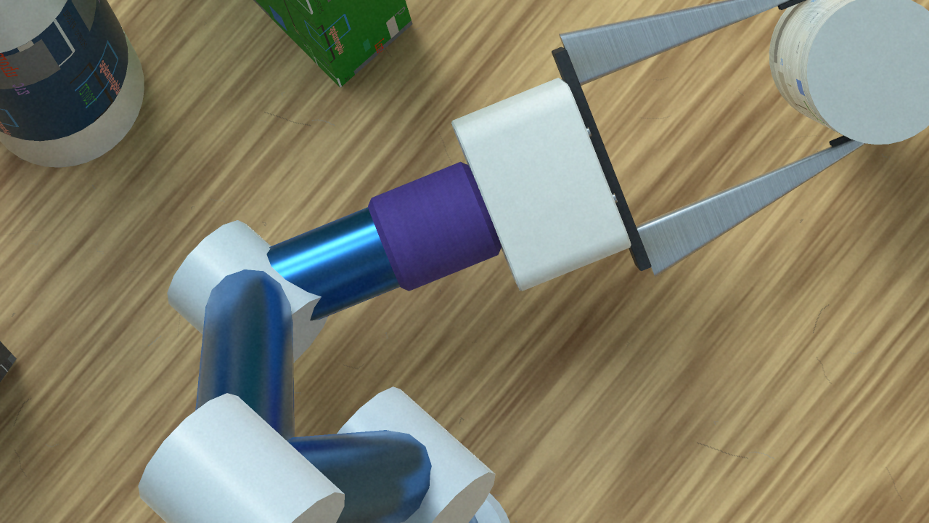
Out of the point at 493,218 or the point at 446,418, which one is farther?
the point at 446,418

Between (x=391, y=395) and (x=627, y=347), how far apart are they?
22.9 cm

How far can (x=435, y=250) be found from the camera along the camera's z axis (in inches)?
49.90

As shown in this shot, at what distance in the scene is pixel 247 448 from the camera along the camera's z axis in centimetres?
100.6

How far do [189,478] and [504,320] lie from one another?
1.335ft

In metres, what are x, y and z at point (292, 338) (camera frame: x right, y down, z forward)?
(-0.079, 0.035, 1.221)

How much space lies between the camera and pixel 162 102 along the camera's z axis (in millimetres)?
1446

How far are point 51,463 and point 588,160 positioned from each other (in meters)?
0.336

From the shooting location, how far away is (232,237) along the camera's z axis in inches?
50.25

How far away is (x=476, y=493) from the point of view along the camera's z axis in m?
1.177

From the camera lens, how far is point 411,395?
1.379 metres

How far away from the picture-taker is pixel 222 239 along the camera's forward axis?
1.275 meters

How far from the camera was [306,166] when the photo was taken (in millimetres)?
1425

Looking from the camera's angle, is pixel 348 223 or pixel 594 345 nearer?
pixel 348 223

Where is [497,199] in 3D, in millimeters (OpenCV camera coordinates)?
(16, -29, 1263)

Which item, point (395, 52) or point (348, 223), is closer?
point (348, 223)

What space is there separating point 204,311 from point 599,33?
22.9 centimetres

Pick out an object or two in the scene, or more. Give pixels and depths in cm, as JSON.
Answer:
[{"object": "bottle", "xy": [856, 66], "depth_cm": 121.8}]
